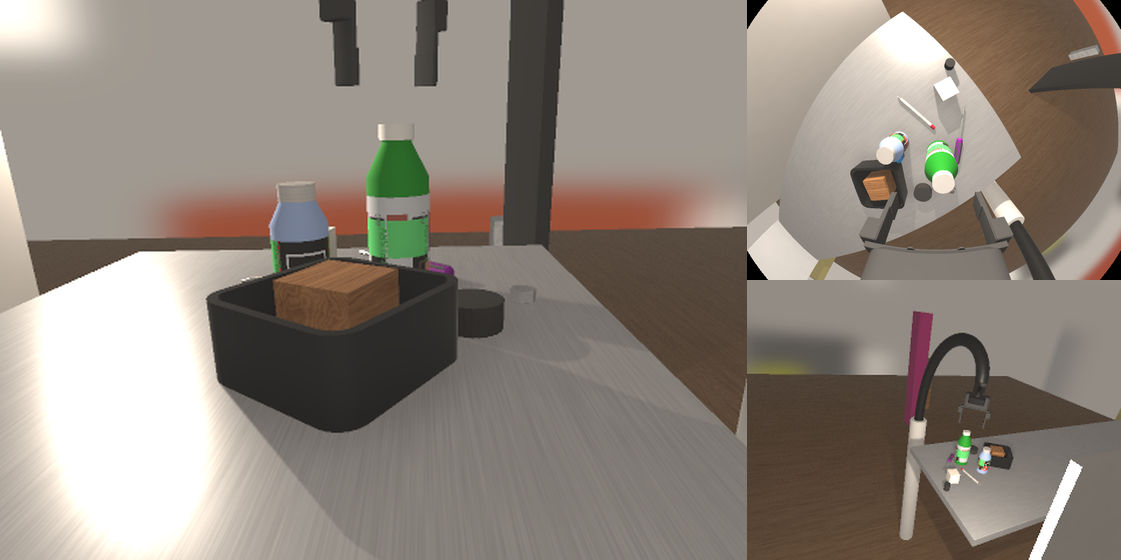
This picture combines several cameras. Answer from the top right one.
Operator: In the hand cam, gripper up or down to aim squarely at the bottle near (940,167)?
Robot: Up
Operator: Would you say the cap near (922,192) is less than 10 centimeters from the gripper's fingertips? Answer yes or no.
Robot: No
Operator: What's the approach-axis offset to the bottle near (940,167) from the fingertips?
Robot: About 5.2 centimeters
Operator: whats the distance gripper tips -> the nut near (953,192)
Robot: About 20.5 centimeters
Operator: The gripper must shift which way to line up with the screwdriver near (959,140), left or right?
Robot: Right
Operator: How far is the bottle near (940,167) displaced sideways from the gripper fingers?
Robot: Right 0.6 centimeters
Operator: where's the pen near (916,113) from the tool tip, lateral vertical and depth
Robot: Left 4.2 centimeters, then up 8.4 centimeters, then forward 16.9 centimeters
Operator: The gripper tips — how far from the cube near (879,185)?
Robot: About 17.6 centimeters
